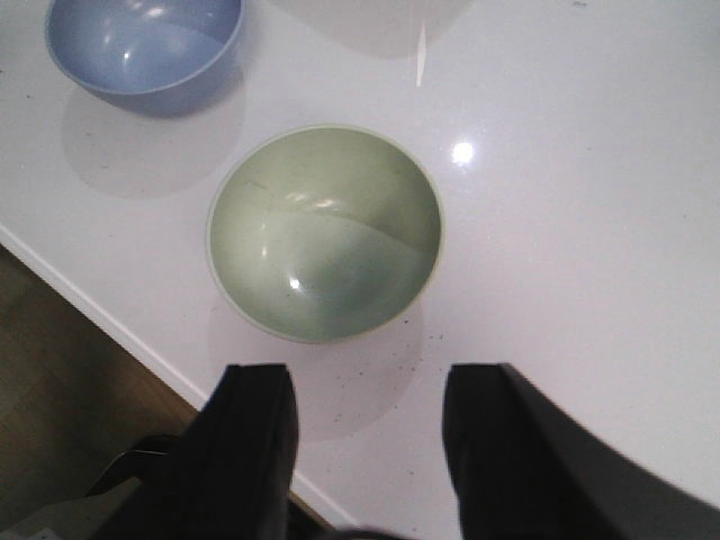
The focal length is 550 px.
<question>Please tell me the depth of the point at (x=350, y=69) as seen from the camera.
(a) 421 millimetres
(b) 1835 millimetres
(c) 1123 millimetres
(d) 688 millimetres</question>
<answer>a</answer>
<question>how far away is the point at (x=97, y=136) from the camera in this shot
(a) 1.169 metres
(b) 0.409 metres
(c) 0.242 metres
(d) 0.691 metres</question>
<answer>b</answer>
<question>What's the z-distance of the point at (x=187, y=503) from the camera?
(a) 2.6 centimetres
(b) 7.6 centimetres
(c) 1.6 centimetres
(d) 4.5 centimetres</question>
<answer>b</answer>
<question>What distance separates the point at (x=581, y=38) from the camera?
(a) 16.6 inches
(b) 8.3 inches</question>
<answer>a</answer>
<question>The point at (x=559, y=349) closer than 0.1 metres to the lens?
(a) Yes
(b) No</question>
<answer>b</answer>
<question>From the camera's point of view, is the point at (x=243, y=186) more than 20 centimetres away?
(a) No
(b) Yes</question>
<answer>b</answer>
